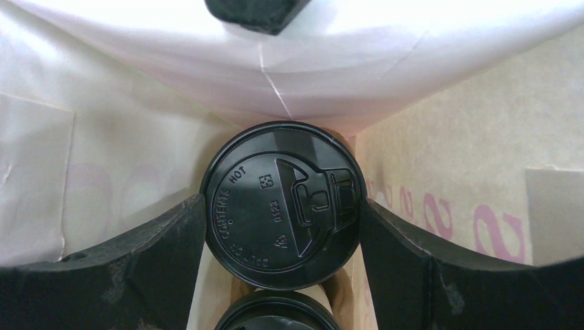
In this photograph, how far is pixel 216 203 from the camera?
0.483ft

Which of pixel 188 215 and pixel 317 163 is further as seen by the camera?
pixel 317 163

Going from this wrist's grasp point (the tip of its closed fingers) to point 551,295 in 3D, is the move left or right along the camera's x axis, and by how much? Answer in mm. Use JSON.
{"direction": "right", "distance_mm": 42}

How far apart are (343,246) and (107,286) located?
10.4 cm

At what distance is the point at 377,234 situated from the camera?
0.116 m

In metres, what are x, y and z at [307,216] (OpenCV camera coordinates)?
(0.010, 0.024, 0.148)

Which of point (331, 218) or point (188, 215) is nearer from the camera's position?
point (188, 215)

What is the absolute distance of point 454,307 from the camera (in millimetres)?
64

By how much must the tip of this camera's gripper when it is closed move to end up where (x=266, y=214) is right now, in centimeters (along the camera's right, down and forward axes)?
(-0.8, 0.5, -0.1)

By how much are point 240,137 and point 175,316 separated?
83mm

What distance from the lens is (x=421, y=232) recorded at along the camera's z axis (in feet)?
0.321

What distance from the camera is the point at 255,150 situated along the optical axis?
0.493 feet

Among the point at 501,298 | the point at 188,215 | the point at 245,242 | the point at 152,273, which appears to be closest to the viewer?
the point at 501,298

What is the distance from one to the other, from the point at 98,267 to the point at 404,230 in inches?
3.45

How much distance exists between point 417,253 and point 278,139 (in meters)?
0.090

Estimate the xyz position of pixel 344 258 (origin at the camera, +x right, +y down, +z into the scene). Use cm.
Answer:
(2.7, 4.4, 14.5)

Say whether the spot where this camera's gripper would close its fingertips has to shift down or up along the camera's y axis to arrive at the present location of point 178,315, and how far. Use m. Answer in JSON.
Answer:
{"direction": "down", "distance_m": 0.036}

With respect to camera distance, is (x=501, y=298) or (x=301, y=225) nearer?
(x=501, y=298)

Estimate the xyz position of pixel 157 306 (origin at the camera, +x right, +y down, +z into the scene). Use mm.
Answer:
(-40, 42, 91)

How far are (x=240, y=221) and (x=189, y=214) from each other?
31 mm

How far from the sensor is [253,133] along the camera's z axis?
0.492 feet

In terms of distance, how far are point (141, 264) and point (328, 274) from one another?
9.3 centimetres

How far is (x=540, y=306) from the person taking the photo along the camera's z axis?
0.046m

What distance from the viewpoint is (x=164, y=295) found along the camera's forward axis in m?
0.096

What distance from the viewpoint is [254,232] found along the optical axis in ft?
0.483

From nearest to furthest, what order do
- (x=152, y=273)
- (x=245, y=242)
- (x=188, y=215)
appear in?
(x=152, y=273) → (x=188, y=215) → (x=245, y=242)

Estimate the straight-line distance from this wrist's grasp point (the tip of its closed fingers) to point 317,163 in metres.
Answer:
0.027
